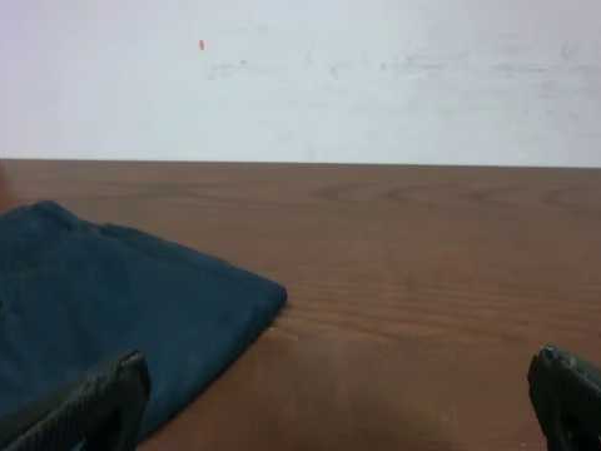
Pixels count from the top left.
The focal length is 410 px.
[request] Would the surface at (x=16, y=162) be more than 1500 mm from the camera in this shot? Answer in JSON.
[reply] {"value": false}
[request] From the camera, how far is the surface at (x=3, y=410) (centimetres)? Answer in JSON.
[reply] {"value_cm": 23.0}
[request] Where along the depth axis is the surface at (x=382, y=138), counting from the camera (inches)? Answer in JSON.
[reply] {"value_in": 23.1}
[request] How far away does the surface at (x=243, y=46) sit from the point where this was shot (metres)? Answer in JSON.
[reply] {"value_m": 0.549}
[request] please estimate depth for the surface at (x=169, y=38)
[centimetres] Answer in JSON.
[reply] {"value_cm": 56.0}
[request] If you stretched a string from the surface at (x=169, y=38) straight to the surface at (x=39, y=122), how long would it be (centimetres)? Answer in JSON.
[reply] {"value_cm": 25.4}
